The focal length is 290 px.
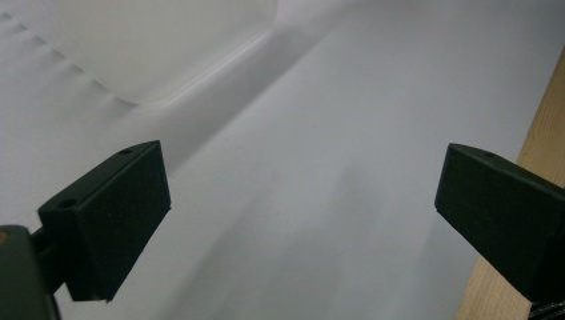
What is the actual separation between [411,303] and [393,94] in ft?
0.40

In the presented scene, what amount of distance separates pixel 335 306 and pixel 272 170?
6.9cm

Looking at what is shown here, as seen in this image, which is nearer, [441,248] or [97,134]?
[441,248]

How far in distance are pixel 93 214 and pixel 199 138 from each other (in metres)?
0.10

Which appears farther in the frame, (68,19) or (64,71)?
(64,71)

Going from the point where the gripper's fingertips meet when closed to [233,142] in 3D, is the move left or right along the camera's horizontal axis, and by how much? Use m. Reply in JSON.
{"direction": "left", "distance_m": 0.037}

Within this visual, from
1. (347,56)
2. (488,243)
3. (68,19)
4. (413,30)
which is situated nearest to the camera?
(488,243)

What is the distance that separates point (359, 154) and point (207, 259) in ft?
0.30

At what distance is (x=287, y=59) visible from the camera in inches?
7.90

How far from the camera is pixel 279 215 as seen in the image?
0.14 m

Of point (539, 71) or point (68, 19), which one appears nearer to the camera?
point (68, 19)

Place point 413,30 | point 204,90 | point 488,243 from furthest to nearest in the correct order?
point 413,30 → point 204,90 → point 488,243

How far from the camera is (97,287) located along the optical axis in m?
0.06

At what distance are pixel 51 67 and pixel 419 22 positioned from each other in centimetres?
27.2

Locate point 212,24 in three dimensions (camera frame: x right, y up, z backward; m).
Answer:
(-0.041, 0.079, -0.167)

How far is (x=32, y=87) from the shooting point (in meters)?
0.18

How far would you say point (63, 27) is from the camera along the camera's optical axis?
0.13 metres

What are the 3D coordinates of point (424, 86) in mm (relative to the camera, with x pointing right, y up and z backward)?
(92, 48, -187)

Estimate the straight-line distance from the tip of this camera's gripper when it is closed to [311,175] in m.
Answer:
0.04

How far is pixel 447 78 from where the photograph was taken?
19.2 centimetres

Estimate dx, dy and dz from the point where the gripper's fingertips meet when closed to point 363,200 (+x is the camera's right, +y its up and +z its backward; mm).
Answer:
(29, -18, -30)

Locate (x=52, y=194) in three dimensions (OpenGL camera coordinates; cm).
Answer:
(-11.3, -1.7, -14.1)

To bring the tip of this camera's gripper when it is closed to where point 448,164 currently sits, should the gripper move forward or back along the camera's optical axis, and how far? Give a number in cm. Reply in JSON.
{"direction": "back", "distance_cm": 3.5}

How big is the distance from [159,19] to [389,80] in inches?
5.52

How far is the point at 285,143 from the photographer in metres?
0.16

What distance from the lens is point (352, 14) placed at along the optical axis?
0.23m

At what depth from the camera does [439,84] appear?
0.19 meters
